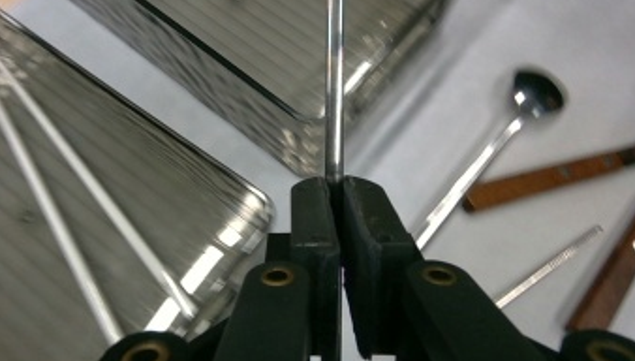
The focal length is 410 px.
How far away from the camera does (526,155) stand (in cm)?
25.5

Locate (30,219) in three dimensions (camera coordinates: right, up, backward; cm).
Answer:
(-16.5, -2.2, -22.7)

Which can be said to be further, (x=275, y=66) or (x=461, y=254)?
(x=275, y=66)

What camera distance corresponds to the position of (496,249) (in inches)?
9.24

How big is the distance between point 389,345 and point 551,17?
0.299m

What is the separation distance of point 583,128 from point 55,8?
36.5 cm

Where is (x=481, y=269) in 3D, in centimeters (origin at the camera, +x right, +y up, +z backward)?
(9.1, -5.0, -23.1)

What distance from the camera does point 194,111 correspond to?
10.09 inches

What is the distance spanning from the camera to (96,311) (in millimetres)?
210

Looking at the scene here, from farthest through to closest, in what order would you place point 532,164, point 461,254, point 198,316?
point 532,164, point 461,254, point 198,316

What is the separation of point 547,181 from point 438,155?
62 millimetres

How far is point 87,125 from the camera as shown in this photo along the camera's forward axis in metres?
0.247

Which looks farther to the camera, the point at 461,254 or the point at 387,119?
the point at 387,119

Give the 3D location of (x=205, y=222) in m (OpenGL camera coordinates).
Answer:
(-0.064, -0.024, -0.231)

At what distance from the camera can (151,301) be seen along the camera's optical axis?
213 millimetres

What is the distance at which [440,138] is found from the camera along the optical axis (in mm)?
257

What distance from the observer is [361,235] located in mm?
81

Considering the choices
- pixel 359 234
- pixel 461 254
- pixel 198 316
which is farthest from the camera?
pixel 461 254

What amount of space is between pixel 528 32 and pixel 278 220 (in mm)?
216

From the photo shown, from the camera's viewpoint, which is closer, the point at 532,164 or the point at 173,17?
the point at 532,164

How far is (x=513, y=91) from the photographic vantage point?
26.2 centimetres

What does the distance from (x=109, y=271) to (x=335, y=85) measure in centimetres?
17.9

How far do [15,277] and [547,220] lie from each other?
302mm
